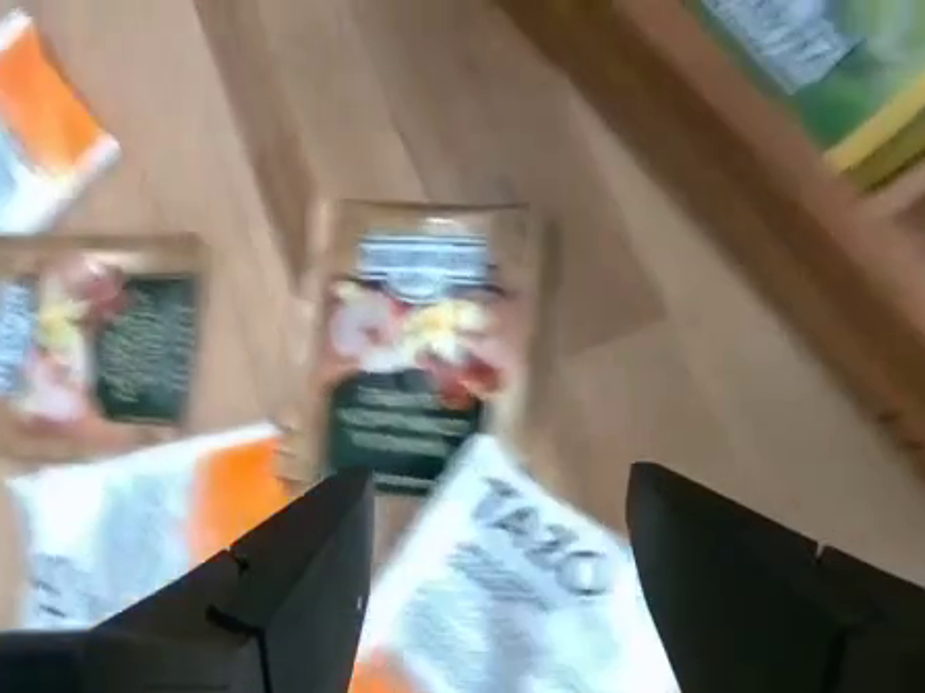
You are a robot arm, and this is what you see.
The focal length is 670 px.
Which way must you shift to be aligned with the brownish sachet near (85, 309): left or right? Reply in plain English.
With respect to the fingers, the brownish sachet near (85, 309) is located on the left.
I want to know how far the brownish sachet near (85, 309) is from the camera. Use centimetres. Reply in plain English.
In camera coordinates, the brownish sachet near (85, 309) has a depth of 19.0cm.
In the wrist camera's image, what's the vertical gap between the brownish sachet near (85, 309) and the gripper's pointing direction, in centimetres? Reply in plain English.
According to the wrist camera, the brownish sachet near (85, 309) sits relative to the claw's center line at 0.6cm up.
